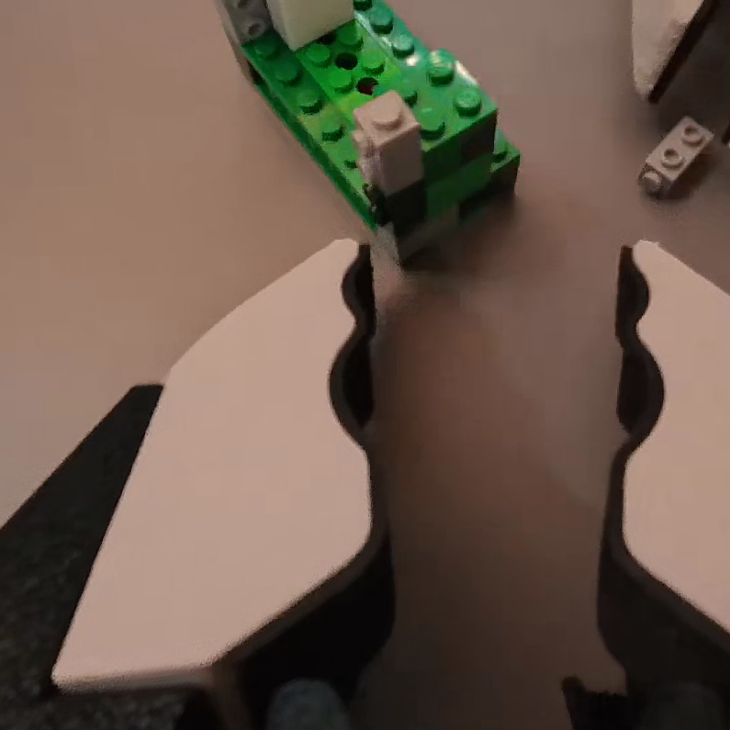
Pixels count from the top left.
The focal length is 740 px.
Prompt: distance from camera to the green build located at [363, 69]? No need to be exact.
Response: About 154 mm.

Prompt: Estimate how far the surface at [361, 727] lies from the green build located at [363, 69] in the physical scene. No need to be exact.
Response: About 127 mm.

Prompt: If I'm looking through this camera, how far away is the surface at [647, 117]? No need to be exact.
Response: About 164 mm.

